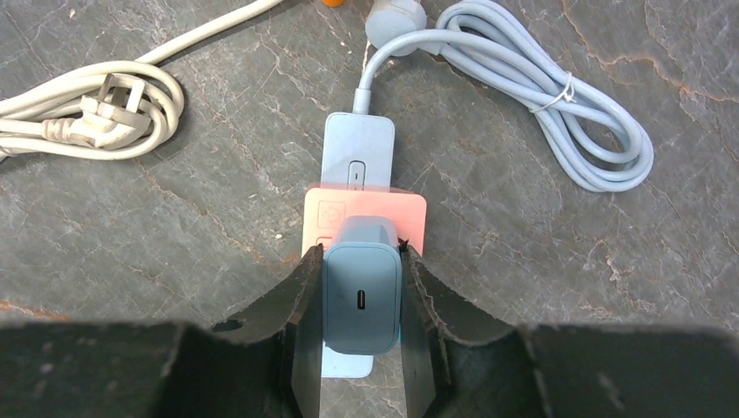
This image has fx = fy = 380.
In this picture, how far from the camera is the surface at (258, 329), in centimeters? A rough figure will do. Approximately 7 cm.
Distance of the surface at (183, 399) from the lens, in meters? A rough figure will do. It's about 0.03 m away.
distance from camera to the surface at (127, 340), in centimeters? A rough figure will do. Around 3 cm.
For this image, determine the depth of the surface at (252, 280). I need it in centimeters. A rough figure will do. 27 cm from the camera.
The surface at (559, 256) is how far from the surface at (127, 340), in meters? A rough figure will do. approx 0.30 m
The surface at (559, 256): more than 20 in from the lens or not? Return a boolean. false
